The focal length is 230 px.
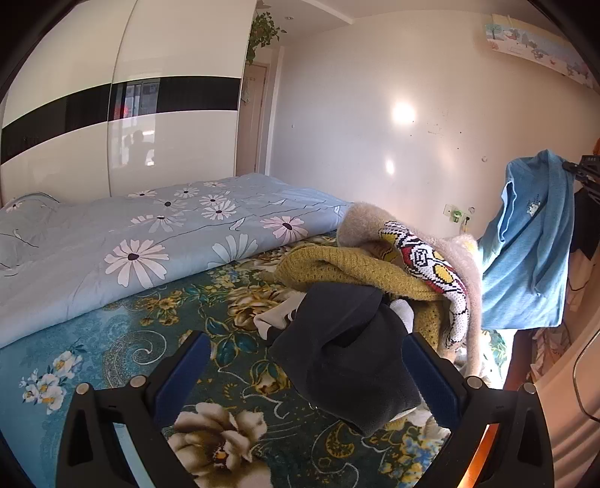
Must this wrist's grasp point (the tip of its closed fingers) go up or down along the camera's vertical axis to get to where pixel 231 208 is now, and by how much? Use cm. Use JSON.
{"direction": "up", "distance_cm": 24.7}

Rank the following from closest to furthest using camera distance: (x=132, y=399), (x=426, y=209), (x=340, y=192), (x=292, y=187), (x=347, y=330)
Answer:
(x=132, y=399), (x=347, y=330), (x=292, y=187), (x=426, y=209), (x=340, y=192)

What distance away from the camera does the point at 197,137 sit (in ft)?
4.619

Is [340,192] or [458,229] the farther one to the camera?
[340,192]

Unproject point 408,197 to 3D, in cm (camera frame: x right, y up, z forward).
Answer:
(89.2, 56.6, 176.7)

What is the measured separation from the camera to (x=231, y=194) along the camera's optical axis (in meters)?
1.087

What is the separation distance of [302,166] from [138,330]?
2.766 metres

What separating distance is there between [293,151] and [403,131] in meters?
1.603

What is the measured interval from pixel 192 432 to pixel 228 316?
24.9 centimetres

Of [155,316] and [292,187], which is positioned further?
[292,187]

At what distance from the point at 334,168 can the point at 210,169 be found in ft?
4.411

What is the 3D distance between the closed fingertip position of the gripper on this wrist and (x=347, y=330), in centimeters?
14.2

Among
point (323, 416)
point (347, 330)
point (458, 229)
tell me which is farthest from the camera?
point (458, 229)

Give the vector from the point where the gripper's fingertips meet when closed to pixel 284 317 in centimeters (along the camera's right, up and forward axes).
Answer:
(-3.4, -5.7, 25.8)

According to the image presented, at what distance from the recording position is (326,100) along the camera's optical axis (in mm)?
2129

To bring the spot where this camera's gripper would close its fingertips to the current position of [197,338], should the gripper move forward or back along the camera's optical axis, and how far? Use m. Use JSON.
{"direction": "back", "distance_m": 0.035}

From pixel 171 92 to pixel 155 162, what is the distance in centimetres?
54.4

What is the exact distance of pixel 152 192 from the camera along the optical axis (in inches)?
42.58

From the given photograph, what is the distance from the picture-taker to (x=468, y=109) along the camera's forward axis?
1092 mm

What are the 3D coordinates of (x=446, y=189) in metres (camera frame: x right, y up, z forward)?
(1.104, 0.582, 1.477)

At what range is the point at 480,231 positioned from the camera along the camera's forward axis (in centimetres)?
133.0

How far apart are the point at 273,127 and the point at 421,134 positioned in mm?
2295

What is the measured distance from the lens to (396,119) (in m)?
1.606

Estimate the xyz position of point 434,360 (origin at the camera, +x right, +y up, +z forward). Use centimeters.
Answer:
(5.6, -4.1, 8.0)

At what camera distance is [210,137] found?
1.468 m

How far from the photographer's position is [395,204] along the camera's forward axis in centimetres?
189.4

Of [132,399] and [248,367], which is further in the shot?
[248,367]
